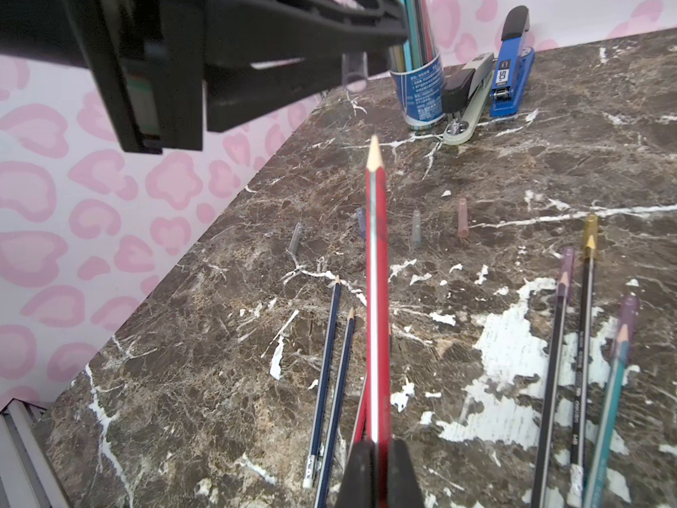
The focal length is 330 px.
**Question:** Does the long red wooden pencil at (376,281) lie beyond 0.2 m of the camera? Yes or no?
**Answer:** No

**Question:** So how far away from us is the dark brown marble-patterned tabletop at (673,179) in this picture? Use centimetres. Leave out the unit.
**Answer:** 25.1

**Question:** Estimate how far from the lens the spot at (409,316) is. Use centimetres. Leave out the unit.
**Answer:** 28.4

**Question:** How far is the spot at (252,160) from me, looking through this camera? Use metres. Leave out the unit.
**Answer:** 0.698

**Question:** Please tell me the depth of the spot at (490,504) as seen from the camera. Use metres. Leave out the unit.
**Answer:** 0.178

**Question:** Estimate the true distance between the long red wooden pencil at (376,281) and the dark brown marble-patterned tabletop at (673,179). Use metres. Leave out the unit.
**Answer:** 0.310

